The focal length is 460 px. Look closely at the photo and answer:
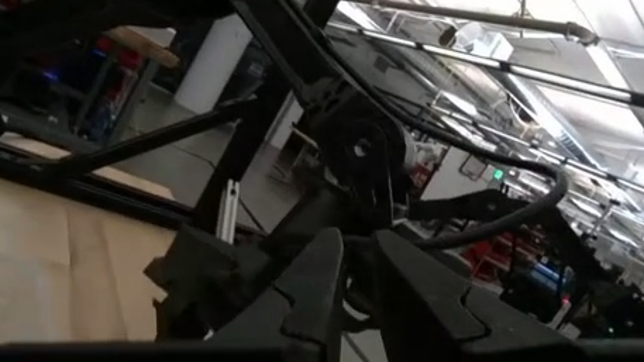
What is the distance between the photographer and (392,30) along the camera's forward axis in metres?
5.305

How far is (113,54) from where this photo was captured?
3242mm

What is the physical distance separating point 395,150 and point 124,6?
0.981ft

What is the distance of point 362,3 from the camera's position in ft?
17.292

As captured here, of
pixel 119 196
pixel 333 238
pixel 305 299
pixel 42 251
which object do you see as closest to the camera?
pixel 305 299

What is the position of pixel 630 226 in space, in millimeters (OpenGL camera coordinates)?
(3147, -460, -4648)

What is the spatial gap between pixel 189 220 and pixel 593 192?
5108mm

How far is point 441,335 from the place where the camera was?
0.064 m

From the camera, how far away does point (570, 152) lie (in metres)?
5.064

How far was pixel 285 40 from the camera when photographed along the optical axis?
358mm

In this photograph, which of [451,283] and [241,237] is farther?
[241,237]

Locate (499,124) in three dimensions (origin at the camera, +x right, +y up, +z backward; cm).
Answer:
(201.3, 64.0, -517.3)

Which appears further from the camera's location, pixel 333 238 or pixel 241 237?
pixel 241 237

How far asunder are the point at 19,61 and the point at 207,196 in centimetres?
32.8

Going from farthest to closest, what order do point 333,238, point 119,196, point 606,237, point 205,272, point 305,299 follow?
point 606,237 → point 119,196 → point 205,272 → point 333,238 → point 305,299

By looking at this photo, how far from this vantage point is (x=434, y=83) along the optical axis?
17.235ft

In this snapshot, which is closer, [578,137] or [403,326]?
[403,326]

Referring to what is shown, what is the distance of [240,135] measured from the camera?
2.340 ft

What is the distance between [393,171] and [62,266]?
1.217 feet

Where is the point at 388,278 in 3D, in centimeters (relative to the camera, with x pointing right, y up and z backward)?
(1.3, -1.9, -9.0)

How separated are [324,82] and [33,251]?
36.1cm

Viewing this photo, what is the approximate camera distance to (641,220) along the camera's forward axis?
15.144 feet

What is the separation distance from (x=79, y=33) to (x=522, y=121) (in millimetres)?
5322
